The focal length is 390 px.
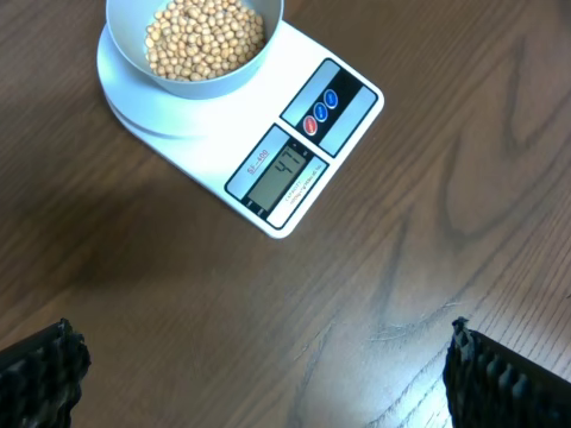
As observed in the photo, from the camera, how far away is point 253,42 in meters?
0.29

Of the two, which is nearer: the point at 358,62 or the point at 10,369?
the point at 10,369

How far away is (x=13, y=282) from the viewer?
11.56 inches

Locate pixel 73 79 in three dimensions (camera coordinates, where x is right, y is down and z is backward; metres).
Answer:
(-0.187, -0.119, -0.331)

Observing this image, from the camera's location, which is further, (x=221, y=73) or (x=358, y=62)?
(x=358, y=62)

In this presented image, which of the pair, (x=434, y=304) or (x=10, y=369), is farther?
(x=434, y=304)

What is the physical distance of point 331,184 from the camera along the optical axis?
32.1 centimetres

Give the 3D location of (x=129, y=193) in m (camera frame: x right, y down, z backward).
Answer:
(-0.129, -0.017, -0.312)

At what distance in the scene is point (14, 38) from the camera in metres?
0.34

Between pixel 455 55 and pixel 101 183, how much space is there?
1.076 ft

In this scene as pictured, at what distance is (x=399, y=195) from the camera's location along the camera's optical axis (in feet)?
1.06

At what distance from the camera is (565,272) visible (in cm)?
31.6

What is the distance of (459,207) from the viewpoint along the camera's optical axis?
0.32 metres

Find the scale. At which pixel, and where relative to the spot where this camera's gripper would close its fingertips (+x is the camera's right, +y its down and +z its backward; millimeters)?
(303, 152), offset (20, -82, -213)

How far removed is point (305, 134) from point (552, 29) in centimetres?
25.7

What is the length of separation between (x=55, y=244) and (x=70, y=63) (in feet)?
0.53

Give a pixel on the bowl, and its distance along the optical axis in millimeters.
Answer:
[129,39], 265 millimeters

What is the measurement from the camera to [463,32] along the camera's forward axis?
0.36 meters

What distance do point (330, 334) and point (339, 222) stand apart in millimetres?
88
